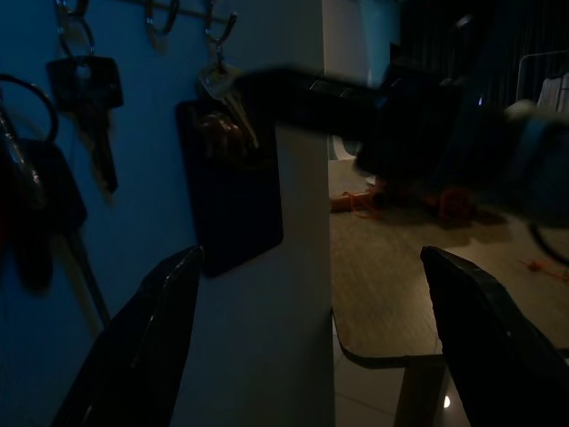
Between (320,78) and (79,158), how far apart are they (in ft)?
0.376

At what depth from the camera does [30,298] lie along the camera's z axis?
0.138 m

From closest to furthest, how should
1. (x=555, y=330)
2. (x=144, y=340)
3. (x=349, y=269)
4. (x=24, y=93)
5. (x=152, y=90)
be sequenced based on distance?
(x=144, y=340) < (x=24, y=93) < (x=152, y=90) < (x=555, y=330) < (x=349, y=269)

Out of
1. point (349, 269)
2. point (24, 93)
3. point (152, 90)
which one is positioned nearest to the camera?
point (24, 93)

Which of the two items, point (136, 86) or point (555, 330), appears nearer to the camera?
point (136, 86)

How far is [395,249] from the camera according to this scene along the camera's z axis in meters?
0.569

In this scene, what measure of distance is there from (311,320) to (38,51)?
1.073 ft

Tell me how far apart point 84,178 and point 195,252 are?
7.9 cm

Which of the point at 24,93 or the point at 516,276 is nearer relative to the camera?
the point at 24,93

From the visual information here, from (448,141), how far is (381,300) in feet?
0.960

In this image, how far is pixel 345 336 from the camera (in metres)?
0.370

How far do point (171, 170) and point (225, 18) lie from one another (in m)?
0.098

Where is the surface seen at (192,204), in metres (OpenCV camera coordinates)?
(-0.054, -0.005, 0.212)

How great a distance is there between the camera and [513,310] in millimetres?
75

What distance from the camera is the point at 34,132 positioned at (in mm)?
130

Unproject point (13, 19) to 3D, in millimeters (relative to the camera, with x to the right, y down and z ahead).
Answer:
(-92, -66, 123)

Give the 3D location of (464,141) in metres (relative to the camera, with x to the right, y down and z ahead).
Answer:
(0.087, -0.035, 0.175)

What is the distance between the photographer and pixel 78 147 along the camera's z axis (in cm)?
14.8

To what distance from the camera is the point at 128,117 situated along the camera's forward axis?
168 mm

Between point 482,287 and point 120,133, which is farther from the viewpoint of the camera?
point 120,133

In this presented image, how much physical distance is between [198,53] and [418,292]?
0.374 meters

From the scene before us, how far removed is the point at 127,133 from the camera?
0.168 metres

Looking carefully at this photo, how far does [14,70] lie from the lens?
12.5 centimetres
